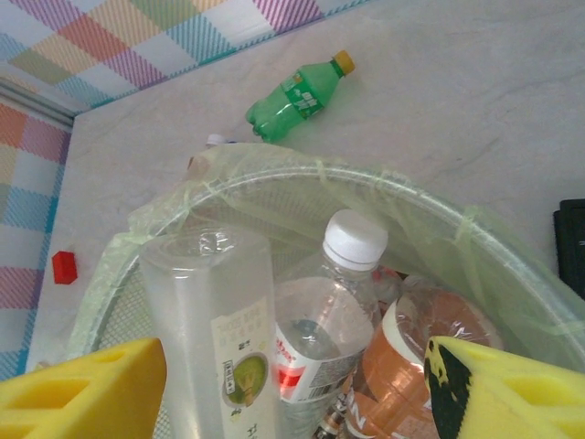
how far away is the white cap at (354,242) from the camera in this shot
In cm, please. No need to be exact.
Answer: 18
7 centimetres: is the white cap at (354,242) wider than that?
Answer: no
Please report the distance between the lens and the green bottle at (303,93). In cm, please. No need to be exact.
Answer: 47
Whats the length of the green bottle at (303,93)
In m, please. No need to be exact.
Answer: 0.16
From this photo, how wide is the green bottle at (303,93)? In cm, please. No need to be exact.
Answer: 6
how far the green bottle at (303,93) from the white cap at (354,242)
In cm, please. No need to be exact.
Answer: 34
